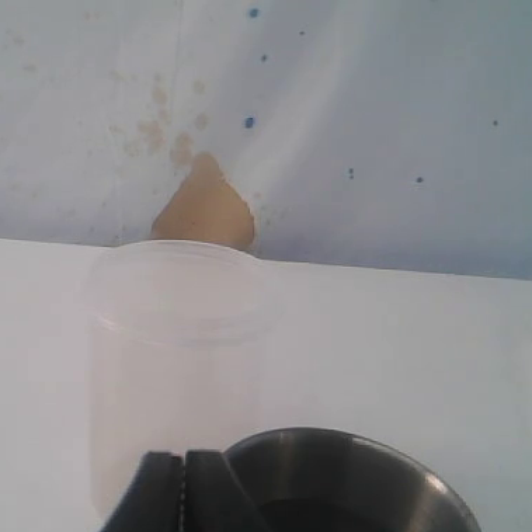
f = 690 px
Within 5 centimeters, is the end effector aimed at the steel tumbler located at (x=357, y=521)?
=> No
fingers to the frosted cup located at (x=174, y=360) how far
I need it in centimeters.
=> The frosted cup located at (x=174, y=360) lies roughly 17.9 centimeters from the fingertips.
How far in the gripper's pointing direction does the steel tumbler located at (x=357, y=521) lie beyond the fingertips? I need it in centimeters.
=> The fingertips would draw even with the steel tumbler located at (x=357, y=521) after a forward move of 10.9 centimeters.
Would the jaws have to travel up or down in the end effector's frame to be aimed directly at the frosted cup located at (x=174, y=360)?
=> In the gripper's frame, pointing straight at the frosted cup located at (x=174, y=360) requires the gripper to move down.
